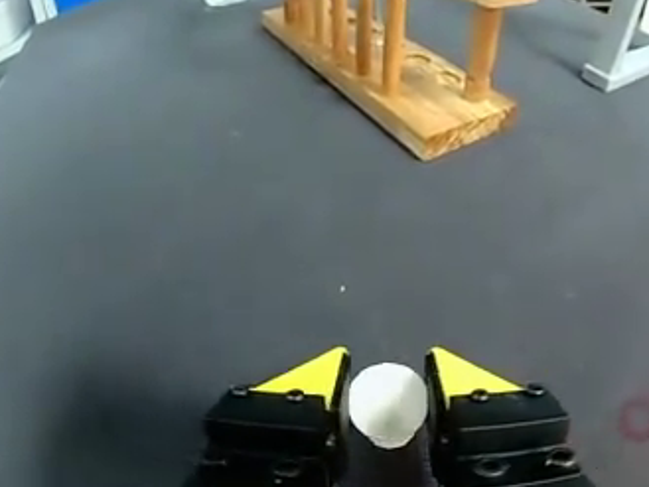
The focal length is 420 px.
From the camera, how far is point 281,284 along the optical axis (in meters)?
0.160

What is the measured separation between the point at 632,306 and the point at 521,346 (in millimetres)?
54

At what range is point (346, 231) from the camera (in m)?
0.175

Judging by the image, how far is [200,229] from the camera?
0.184 meters

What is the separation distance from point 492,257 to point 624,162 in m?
0.116

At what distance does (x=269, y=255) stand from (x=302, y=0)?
0.687ft

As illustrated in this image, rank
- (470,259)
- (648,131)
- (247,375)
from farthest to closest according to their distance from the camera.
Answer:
1. (648,131)
2. (470,259)
3. (247,375)

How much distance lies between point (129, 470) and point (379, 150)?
0.183 metres

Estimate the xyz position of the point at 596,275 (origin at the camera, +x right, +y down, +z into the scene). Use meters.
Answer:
(0.111, 0.016, 0.145)

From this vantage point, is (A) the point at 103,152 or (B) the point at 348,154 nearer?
(B) the point at 348,154

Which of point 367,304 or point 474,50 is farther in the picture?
point 474,50

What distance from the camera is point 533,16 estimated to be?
0.346 meters

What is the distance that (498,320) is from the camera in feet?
0.457

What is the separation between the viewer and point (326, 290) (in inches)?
6.17

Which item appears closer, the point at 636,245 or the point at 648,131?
the point at 636,245

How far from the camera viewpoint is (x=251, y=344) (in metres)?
0.145

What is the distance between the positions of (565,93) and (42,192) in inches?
13.81

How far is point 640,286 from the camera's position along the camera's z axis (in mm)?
137

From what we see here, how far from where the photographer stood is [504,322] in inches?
5.46

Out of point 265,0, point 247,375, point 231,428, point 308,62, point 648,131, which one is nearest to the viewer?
point 231,428

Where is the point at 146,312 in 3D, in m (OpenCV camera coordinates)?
(-0.072, 0.029, 0.156)

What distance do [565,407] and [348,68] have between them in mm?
221

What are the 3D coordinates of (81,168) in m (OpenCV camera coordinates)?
(-0.153, -0.042, 0.225)
